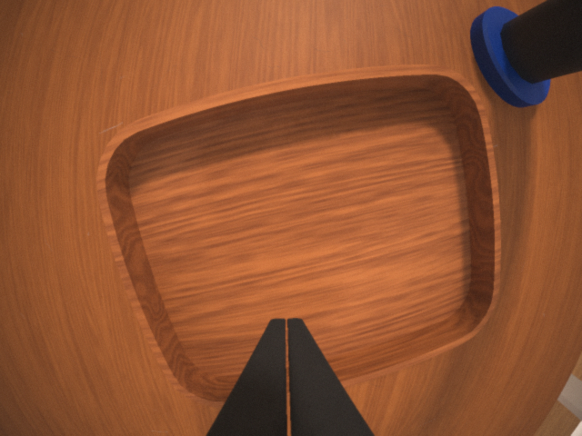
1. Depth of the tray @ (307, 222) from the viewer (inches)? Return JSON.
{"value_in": 6.5}
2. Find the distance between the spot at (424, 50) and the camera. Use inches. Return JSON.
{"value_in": 6.1}
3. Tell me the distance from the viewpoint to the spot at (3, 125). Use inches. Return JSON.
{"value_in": 5.4}
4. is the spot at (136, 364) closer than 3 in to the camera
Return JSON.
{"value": false}
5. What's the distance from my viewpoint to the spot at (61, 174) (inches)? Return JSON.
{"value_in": 5.9}
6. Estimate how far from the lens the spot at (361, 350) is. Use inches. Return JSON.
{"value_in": 7.1}
